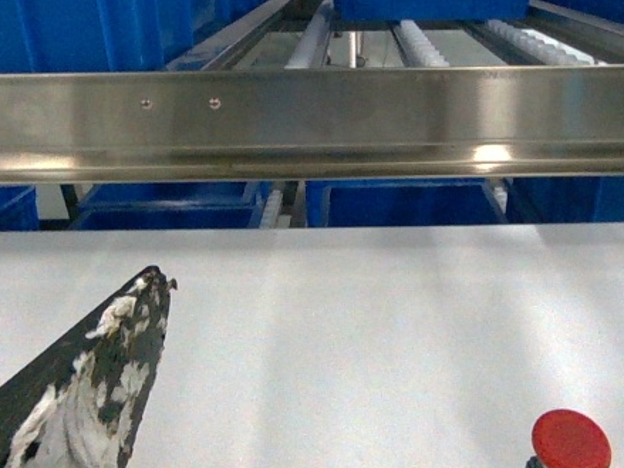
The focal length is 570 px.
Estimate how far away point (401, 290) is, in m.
0.491
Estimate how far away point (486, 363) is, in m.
0.422
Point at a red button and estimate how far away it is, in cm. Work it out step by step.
Pixel: (567, 444)
Edges: (532, 445), (610, 445)
Apparent span = 610 - 532 = 78 px
Physical span ≈ 3.8 cm
Distance = focal length · physical span / apparent span = 570 · 3.8 / 78 = 27.8 cm
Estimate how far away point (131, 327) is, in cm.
8.3
